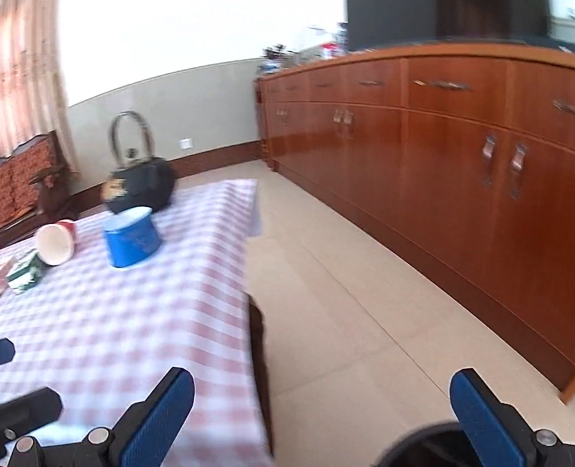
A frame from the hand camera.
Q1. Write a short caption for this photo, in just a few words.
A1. Cloth-covered table near a wooden cabinet

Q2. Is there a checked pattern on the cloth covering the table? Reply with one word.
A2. Yes

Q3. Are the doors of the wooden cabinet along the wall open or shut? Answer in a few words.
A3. They are shut.

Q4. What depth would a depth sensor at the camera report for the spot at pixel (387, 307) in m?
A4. The spot at pixel (387, 307) has a depth from the camera of 0.878 m.

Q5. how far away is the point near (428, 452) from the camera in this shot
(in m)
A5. From the viewpoint of this photo, the point near (428, 452) is 0.317 m away.

